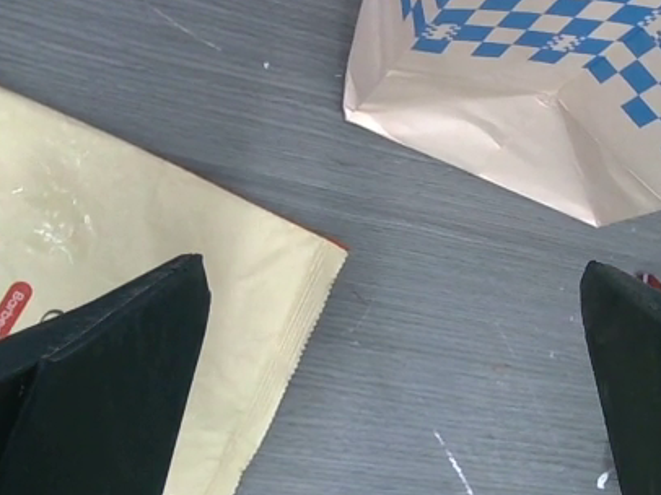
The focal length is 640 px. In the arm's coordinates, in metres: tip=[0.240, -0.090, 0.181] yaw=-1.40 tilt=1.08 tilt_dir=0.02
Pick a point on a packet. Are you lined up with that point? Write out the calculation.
Packet: pixel (20, 212)
Spot straight below the gripper: (303, 293)
Offset right in the image ≈ -0.120 m
Offset up in the image ≈ 0.030 m
Image right, in the arm's axes = (cos(yaw), sin(yaw)) = (cos(-1.40), sin(-1.40)) = (0.170, -0.985)
Image up, in the arm's axes = (-sin(yaw), cos(yaw)) = (0.985, 0.170)
Move = offset right × image right + offset up × image up = -0.120 × (0.170, -0.985) + 0.030 × (0.985, 0.170) = (0.009, 0.123) m
Goal = tip + move = (0.240, -0.090) + (0.009, 0.123) = (0.249, 0.033) m
Distance to move = √(0.009² + 0.123²) = 0.123 m
Lined up (within 0.02 m)? 0.123 ≥ 0.02, so no
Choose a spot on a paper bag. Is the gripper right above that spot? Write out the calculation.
Paper bag: pixel (635, 10)
Spot straight below the gripper: (303, 293)
Offset right in the image ≈ 0.085 m
Offset up in the image ≈ 0.089 m
Image right, in the arm's axes = (cos(yaw), sin(yaw)) = (cos(-1.40), sin(-1.40)) = (0.170, -0.985)
Image up, in the arm's axes = (-sin(yaw), cos(yaw)) = (0.985, 0.170)
Move = offset right × image right + offset up × image up = 0.085 × (0.170, -0.985) + 0.089 × (0.985, 0.170) = (0.102, -0.069) m
Goal = tip + move = (0.240, -0.090) + (0.102, -0.069) = (0.342, -0.159) m
Distance to move = √(0.102² + (-0.069)²) = 0.123 m
Lined up (within 0.02 m)? 0.123 ≥ 0.02, so no
